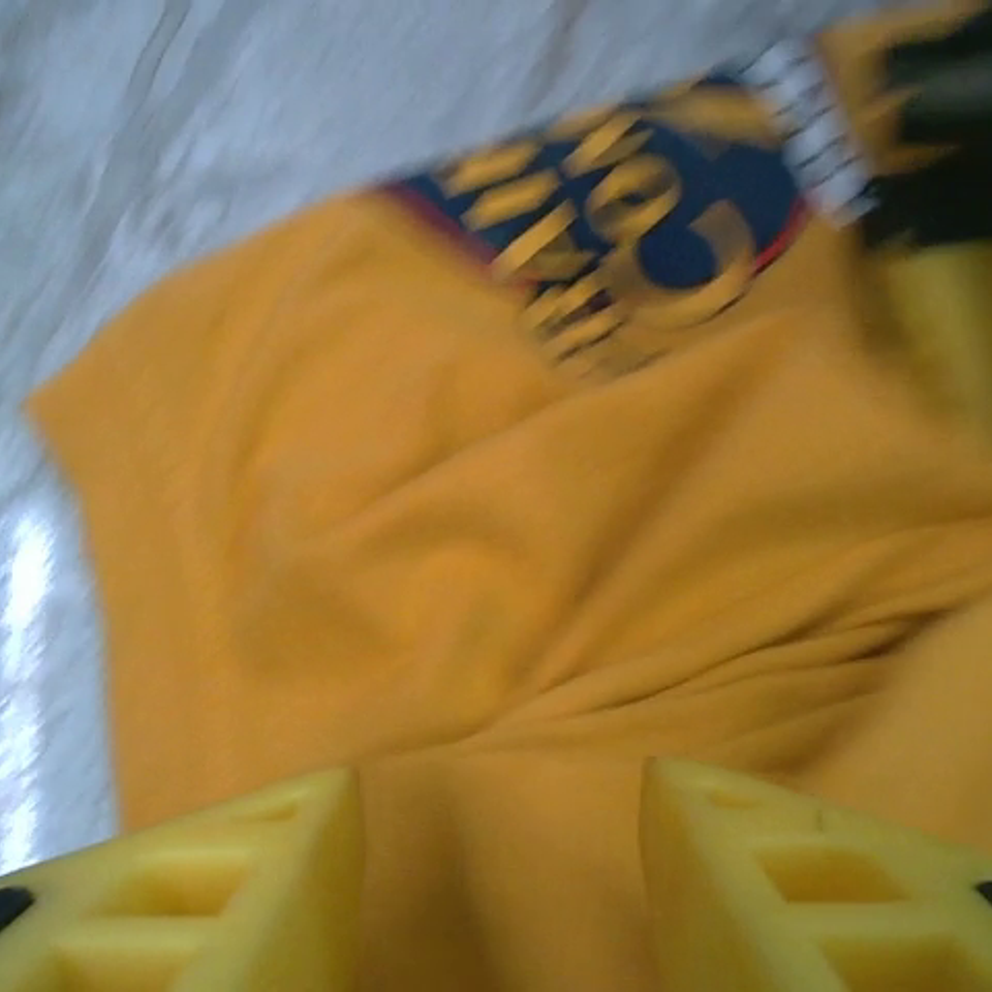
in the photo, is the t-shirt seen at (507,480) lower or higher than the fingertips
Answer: Higher
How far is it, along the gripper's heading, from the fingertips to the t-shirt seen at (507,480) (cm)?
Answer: 6.7 centimeters
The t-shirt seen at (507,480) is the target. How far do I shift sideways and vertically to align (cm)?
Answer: Right: 0.2 centimeters, up: 1.1 centimeters
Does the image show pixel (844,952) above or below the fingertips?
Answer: Below
